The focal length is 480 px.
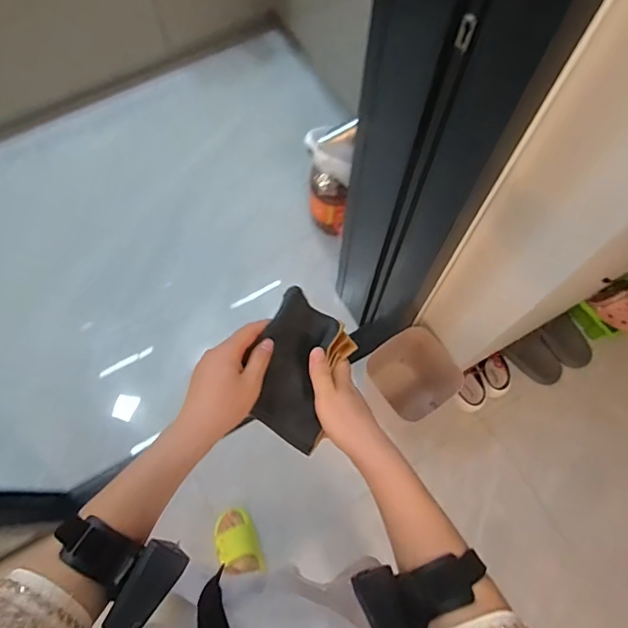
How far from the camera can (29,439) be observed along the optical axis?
146.1 cm

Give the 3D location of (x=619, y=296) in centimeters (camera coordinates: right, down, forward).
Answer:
(91.1, -5.2, 143.7)

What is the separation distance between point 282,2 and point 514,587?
203.4cm

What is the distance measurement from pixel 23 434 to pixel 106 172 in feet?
3.05

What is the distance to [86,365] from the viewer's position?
5.289ft

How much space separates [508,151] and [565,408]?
1117mm

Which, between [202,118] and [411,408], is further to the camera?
[202,118]

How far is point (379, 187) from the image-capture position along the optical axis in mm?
923

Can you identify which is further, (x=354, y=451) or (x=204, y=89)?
(x=204, y=89)

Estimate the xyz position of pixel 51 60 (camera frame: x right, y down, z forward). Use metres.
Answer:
(-0.886, -0.855, 1.623)

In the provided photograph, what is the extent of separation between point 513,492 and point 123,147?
171.4 centimetres

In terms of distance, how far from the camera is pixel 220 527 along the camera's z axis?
1.28m

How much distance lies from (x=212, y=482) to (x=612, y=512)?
3.925 feet

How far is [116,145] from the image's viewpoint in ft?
5.76

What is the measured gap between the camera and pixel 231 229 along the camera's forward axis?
169.0 cm

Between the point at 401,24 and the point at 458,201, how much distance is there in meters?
0.25

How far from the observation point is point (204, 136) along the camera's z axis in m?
1.75

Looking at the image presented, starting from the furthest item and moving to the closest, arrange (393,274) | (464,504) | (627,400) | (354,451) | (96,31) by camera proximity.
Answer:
(96,31)
(627,400)
(464,504)
(393,274)
(354,451)

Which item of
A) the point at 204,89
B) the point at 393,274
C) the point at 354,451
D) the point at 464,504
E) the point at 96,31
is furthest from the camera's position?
the point at 204,89

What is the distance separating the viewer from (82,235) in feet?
5.64

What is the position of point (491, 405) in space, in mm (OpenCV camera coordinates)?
(548, 282, 1492)

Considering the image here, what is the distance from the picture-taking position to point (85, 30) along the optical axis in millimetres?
1600
